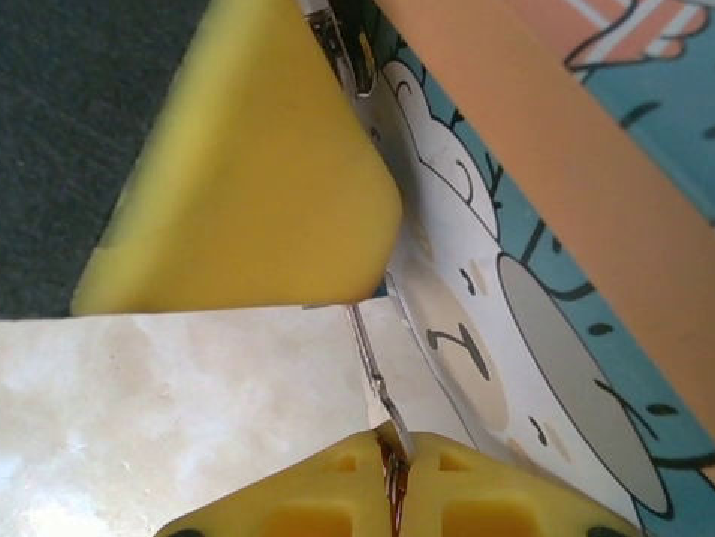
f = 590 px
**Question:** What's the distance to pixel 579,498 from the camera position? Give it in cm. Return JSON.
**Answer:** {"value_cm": 7.1}

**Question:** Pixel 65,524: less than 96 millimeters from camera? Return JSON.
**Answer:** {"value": false}

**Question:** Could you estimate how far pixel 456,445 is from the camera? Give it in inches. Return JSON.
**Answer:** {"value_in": 3.4}

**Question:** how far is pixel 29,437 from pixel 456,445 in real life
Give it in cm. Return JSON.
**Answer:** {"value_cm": 13.4}

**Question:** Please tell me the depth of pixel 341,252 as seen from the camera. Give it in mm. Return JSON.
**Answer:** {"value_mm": 67}

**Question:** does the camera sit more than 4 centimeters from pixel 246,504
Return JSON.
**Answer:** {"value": true}

